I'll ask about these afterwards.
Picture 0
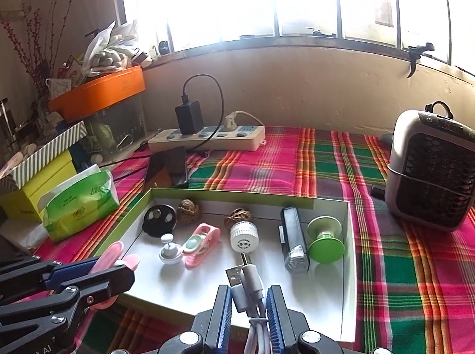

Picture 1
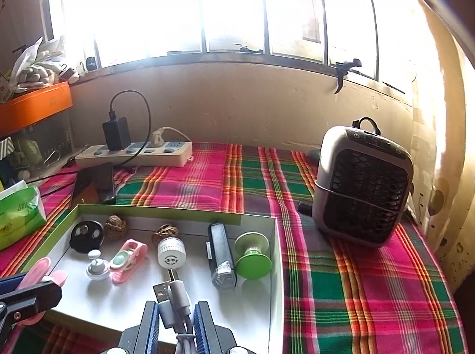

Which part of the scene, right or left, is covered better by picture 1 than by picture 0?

right

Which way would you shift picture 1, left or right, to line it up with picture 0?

right

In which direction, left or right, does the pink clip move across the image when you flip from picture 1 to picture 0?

right

